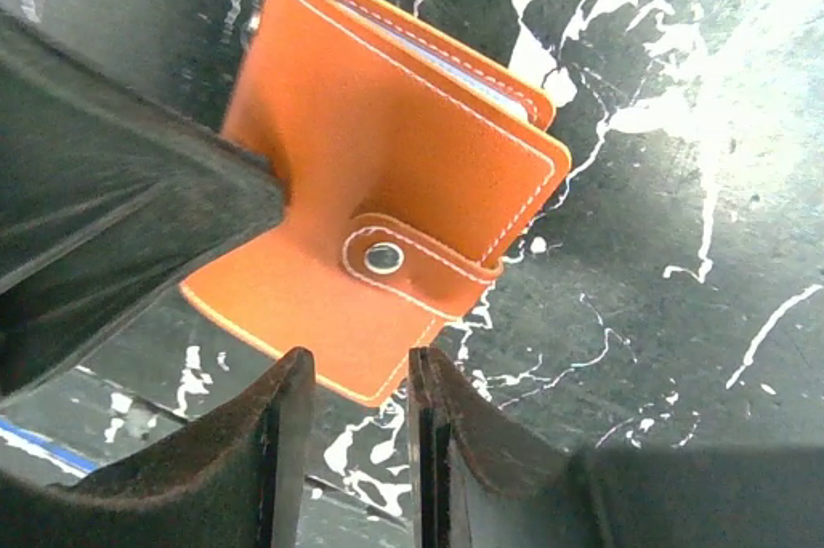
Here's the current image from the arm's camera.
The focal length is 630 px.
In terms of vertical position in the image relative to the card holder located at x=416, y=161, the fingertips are further down.
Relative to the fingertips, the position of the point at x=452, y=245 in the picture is higher.
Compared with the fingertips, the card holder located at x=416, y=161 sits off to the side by 0.5 in to the right.
